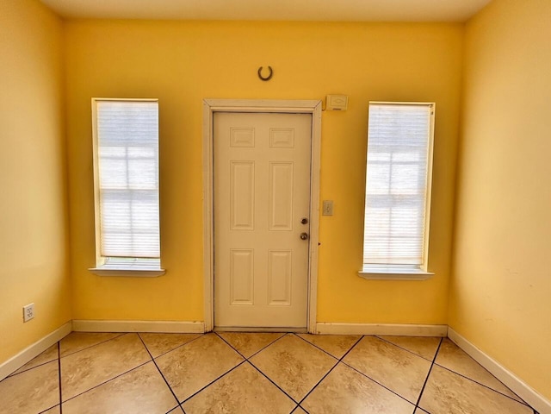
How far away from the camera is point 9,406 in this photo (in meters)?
1.38

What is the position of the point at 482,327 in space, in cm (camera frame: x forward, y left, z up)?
(180, -159, -92)

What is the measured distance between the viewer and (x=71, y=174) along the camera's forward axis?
6.69 ft

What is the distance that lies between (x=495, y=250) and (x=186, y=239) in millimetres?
2421

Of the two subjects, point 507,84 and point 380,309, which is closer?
point 507,84

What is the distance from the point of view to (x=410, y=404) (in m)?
1.43

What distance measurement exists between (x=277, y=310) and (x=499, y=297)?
1.68 m

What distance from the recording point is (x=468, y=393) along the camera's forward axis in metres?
1.52

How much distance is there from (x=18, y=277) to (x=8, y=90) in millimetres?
1297

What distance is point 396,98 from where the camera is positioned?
1995 millimetres

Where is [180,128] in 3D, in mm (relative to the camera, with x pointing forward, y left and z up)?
(2012, 816, 668)

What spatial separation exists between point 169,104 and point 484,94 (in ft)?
8.25

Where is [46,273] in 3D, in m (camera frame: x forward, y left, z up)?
(1.89, 1.84, -0.54)

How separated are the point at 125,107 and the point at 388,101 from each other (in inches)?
88.1

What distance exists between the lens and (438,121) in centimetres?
200

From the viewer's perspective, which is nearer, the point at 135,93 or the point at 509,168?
the point at 509,168

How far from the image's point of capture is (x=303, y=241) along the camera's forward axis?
6.98ft

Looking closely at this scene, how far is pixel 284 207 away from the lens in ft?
6.89

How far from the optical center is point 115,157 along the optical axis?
2021mm

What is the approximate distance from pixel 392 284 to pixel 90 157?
9.39 feet
